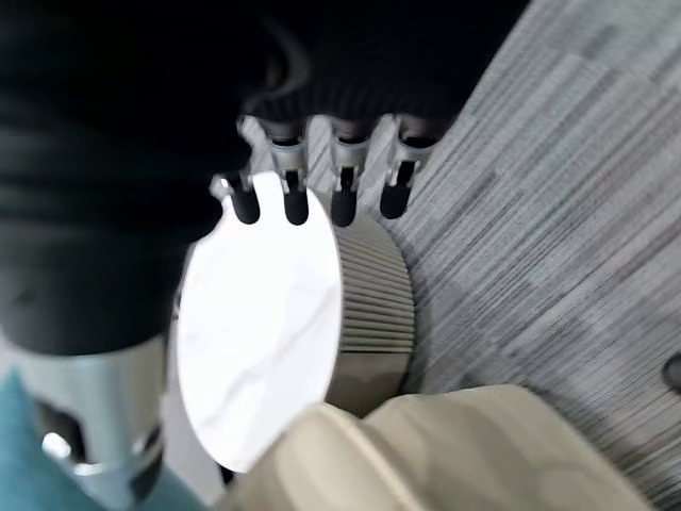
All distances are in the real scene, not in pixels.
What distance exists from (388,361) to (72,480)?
1.605 ft

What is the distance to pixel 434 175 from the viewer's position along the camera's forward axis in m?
0.651

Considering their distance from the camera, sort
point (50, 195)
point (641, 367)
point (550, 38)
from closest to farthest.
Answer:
point (50, 195)
point (641, 367)
point (550, 38)

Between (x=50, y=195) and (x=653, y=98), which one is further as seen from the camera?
(x=653, y=98)

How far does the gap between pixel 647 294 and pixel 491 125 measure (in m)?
0.348

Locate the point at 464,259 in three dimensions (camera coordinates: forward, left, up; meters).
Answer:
(0.590, -0.246, 0.022)

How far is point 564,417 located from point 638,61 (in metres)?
0.498

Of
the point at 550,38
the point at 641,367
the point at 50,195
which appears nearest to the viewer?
the point at 50,195

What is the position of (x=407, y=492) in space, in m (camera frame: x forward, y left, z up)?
(0.150, -0.037, -0.098)

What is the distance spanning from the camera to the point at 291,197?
0.536ft

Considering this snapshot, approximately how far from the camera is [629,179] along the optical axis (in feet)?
1.462

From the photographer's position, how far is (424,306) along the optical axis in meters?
0.634

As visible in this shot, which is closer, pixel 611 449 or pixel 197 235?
pixel 197 235

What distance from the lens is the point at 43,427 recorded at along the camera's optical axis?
0.059 metres

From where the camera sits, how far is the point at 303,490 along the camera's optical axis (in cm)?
16.8

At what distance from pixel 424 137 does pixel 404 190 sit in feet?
0.122

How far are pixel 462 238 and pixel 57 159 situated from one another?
2.027 ft

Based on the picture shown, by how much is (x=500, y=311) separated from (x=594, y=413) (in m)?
0.174

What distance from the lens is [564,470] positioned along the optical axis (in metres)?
0.278

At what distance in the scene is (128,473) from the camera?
0.215 feet

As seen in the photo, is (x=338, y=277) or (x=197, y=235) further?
(x=338, y=277)

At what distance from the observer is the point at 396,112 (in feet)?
0.252

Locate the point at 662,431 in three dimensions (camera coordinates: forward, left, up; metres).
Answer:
(0.397, -0.406, -0.192)
